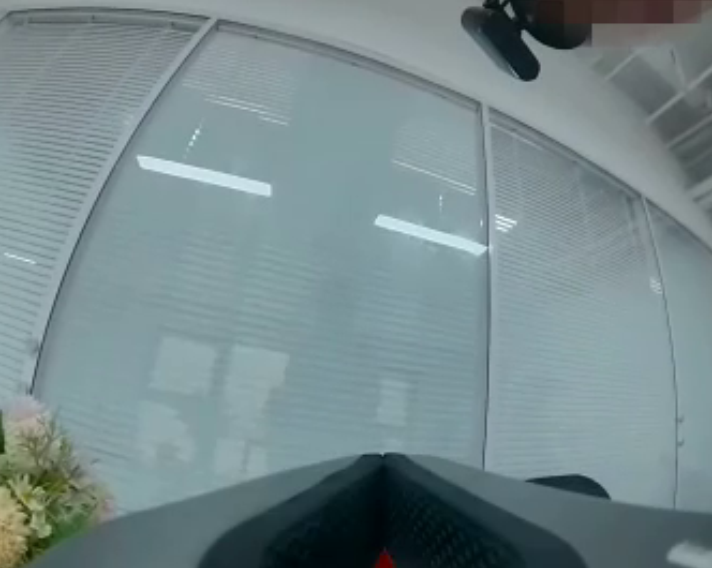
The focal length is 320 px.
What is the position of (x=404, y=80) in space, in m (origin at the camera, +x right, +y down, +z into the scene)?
(0.169, -0.779, 1.114)

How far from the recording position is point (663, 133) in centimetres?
183.4

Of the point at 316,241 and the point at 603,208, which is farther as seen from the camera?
the point at 603,208

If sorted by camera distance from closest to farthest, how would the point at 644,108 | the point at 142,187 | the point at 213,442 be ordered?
the point at 213,442 < the point at 142,187 < the point at 644,108

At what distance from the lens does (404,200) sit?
926mm

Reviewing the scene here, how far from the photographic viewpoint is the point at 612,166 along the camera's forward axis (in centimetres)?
136.0

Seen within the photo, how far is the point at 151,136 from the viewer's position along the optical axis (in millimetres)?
797

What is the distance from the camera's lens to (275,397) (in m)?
0.678

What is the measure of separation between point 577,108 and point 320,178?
160.9 centimetres

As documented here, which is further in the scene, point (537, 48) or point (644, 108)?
point (644, 108)

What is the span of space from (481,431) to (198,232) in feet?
2.861

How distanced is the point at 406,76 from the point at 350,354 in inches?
41.73

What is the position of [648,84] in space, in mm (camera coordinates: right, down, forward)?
(2099, -1517, 1616)

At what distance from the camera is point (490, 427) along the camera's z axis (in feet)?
2.469

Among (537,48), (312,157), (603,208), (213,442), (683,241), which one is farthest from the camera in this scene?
(537,48)

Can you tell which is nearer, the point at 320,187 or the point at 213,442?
the point at 213,442

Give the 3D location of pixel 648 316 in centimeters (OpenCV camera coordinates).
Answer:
(125.1, 12.9, 106.8)

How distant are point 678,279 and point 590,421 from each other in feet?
3.686

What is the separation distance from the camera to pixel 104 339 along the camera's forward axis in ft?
2.043

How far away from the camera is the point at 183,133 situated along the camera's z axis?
82.2cm

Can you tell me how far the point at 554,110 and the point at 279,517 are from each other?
189.1 centimetres

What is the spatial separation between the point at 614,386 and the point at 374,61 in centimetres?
148.7

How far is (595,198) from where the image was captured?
120.4 centimetres
